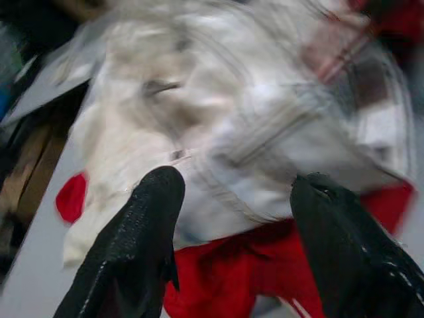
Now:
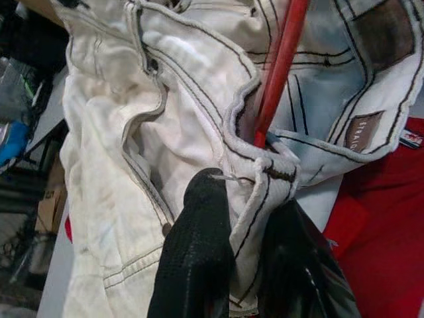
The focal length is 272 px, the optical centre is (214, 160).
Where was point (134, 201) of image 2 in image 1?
hidden
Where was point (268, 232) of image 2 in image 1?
on the gripper
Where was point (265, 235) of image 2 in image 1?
on the gripper
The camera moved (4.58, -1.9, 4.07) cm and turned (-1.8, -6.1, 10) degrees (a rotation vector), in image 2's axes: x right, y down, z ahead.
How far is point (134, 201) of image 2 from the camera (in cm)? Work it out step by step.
Same point in image 1: hidden, so can't triangulate
Estimated depth ~ 16.3 cm
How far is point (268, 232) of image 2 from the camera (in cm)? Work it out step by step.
Same point in image 1: it moves with the camera, so can't triangulate
Estimated depth ~ 6.1 cm
